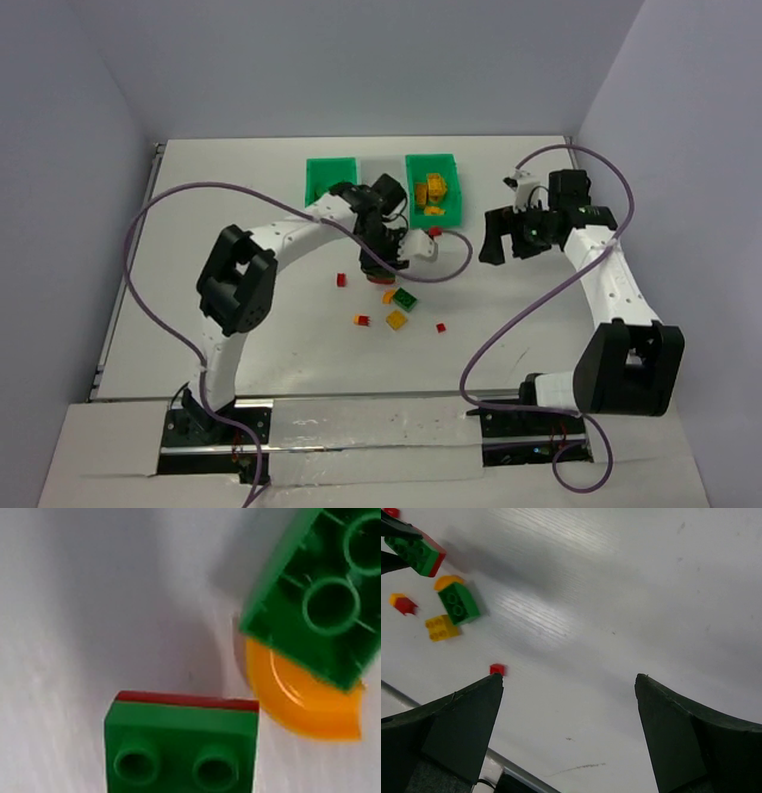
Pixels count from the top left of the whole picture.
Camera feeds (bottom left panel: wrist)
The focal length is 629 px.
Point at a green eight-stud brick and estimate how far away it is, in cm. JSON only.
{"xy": [181, 771], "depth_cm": 13.0}
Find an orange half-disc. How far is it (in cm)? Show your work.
Pixel: (308, 707)
Edge pixels: (246, 675), (361, 720)
Apparent size = sqrt((361 - 246)^2 + (720 - 675)^2) = 123 px
True size ≈ 3.5 cm
Depth = focal length * true size / apparent size = 629 * 3.5 / 123 = 17.9 cm
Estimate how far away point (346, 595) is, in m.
0.143
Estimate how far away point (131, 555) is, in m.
0.158
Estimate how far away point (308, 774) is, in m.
0.187
